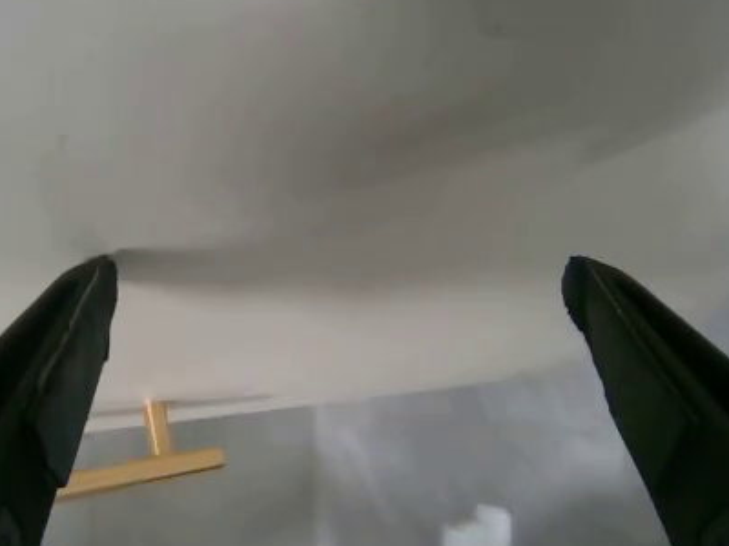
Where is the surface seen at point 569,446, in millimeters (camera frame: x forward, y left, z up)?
(740, -243, -209)

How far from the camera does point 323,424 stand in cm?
98.2

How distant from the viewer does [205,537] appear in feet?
2.677

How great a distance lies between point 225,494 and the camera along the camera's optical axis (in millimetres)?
842

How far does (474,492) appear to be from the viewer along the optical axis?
32.25 inches

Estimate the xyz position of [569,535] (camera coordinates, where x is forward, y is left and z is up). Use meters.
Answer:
(0.729, -0.241, -0.313)

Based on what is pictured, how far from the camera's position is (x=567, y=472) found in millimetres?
738

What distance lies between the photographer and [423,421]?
88.6cm

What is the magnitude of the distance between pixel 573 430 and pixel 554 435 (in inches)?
0.94

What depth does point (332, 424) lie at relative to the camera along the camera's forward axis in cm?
99.5

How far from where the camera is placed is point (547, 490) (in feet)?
2.470

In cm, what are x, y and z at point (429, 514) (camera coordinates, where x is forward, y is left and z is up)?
(86.7, -9.1, -34.8)

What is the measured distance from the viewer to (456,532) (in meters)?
0.833
